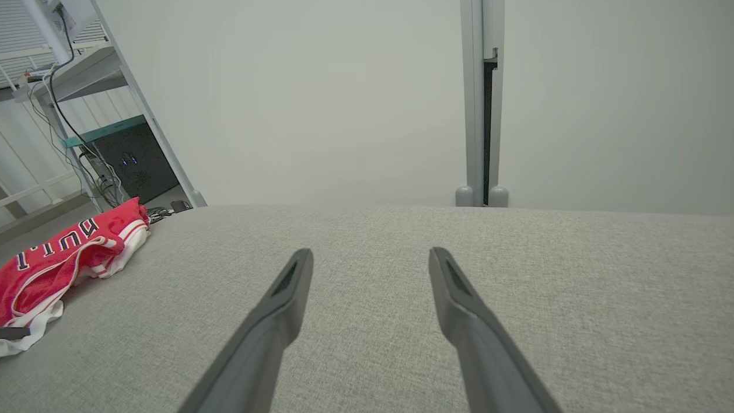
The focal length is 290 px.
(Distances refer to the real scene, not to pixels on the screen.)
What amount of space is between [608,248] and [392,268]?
18.4 centimetres

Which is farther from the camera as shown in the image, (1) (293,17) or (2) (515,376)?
(1) (293,17)

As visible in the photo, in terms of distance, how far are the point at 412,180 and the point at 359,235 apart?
1.235ft

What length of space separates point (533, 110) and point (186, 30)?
846mm

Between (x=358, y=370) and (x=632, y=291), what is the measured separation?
19.5 centimetres

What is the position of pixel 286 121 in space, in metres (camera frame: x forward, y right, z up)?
(0.746, -0.210, 0.221)

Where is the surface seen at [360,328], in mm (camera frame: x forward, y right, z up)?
(212, -5, -90)

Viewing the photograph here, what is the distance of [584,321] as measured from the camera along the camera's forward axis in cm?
18.0

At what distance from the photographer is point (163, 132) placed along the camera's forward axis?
967 millimetres

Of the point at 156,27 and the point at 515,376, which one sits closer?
the point at 515,376

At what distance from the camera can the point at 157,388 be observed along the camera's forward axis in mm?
206

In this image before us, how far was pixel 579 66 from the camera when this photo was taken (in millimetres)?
457

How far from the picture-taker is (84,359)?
25.4 cm

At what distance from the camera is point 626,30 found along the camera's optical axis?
1.344 feet

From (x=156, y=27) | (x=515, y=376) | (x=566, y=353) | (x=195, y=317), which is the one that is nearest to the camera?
(x=515, y=376)

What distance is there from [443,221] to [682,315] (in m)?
0.206

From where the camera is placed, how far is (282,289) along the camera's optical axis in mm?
88

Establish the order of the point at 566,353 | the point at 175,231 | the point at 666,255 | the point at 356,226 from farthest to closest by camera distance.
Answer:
the point at 175,231, the point at 356,226, the point at 666,255, the point at 566,353

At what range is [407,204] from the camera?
2.386 feet

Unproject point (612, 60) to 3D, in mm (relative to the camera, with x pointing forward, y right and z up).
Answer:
(434, 383, 229)

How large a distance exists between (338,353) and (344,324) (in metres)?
0.025

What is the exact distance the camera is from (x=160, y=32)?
0.759 meters
